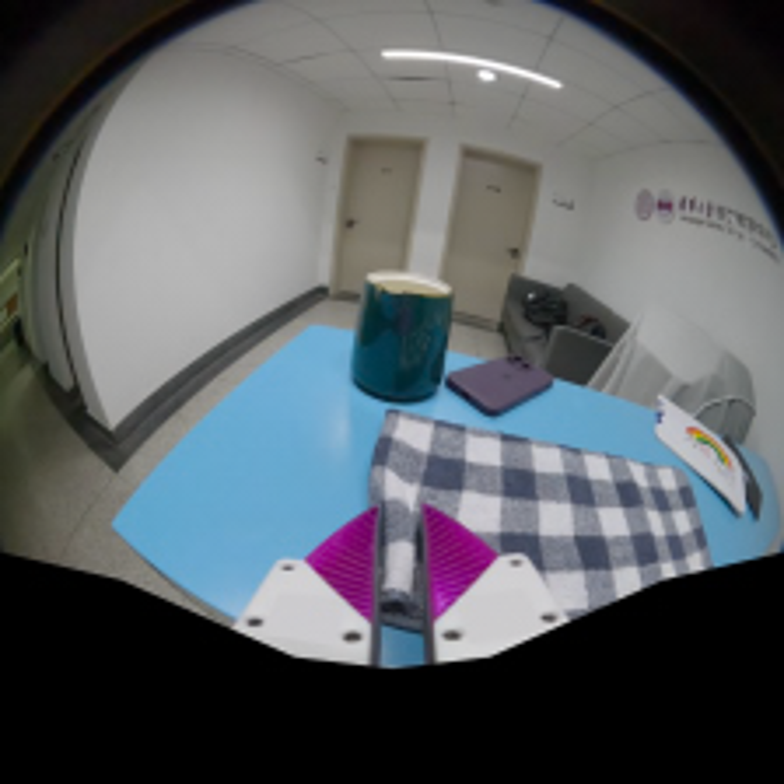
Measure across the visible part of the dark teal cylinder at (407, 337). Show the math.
Physical span: about 8.6 cm
Endpoints: (359, 331), (446, 343)
Span in pixels = sqrt((446 - 359)^2 + (343 - 331)^2) = 88 px
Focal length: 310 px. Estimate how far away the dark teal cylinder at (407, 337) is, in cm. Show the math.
Distance from the camera = focal length * physical span / span in pixels = 310 * 8.6 / 88 = 30.3 cm
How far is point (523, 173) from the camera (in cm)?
259.1
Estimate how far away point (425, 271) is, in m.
3.344
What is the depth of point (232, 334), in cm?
223.3
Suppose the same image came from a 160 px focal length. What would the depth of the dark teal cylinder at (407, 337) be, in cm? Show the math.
Distance from the camera = focal length * physical span / span in pixels = 160 * 8.6 / 88 = 15.6 cm
